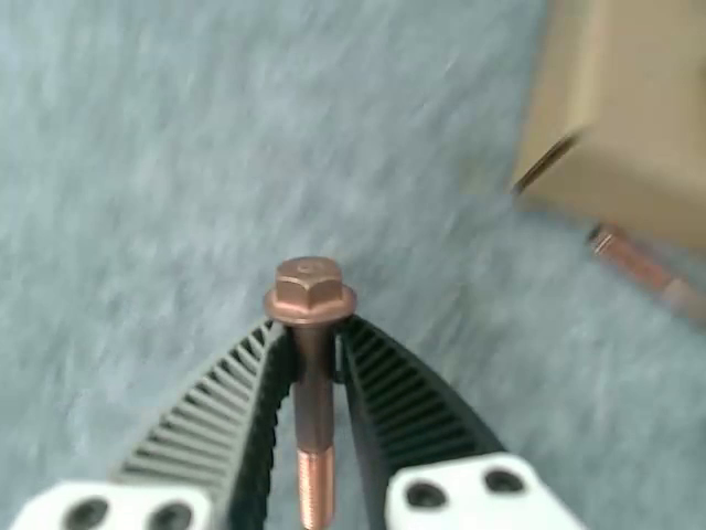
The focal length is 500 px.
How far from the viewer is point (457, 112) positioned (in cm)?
19.0

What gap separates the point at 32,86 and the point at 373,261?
13.5 centimetres

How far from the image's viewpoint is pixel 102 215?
0.549 feet

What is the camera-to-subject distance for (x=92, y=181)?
0.170m

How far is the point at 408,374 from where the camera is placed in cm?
10.4

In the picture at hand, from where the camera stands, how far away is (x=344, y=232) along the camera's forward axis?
0.173 metres

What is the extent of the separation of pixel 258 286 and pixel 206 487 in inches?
3.67

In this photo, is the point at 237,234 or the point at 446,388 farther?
the point at 237,234

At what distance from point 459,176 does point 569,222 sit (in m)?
0.044

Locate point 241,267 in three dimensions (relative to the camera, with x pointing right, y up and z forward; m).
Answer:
(-0.037, 0.000, 0.166)

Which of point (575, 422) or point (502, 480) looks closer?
point (502, 480)

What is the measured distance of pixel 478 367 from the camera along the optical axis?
16.3 cm

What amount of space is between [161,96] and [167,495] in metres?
0.149

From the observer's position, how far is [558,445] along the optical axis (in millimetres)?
158

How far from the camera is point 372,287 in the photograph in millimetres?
169

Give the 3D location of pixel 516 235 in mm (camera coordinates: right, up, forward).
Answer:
(60, 12, 179)

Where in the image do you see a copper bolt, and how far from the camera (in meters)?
(311, 290), 0.111 meters
